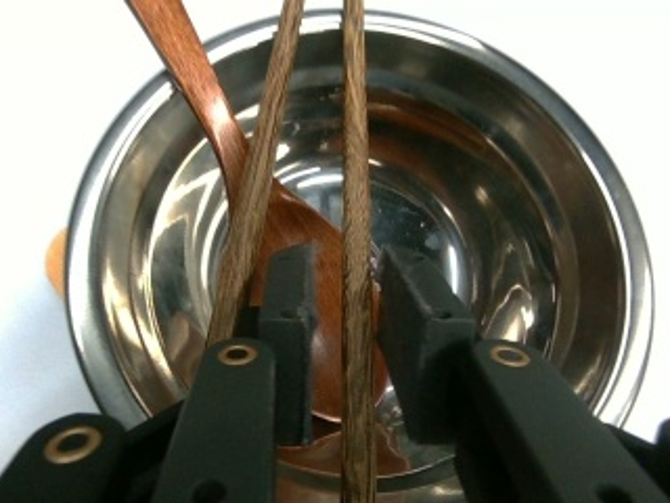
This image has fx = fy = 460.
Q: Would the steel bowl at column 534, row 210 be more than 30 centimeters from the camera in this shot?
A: no
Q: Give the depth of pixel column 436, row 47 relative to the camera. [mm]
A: 131 millimeters
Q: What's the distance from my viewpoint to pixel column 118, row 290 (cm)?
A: 10.4 centimeters
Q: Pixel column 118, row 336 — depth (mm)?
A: 98 millimeters
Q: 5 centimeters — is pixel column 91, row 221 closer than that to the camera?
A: no
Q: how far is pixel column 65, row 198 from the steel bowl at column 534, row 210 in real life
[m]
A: 0.154 meters
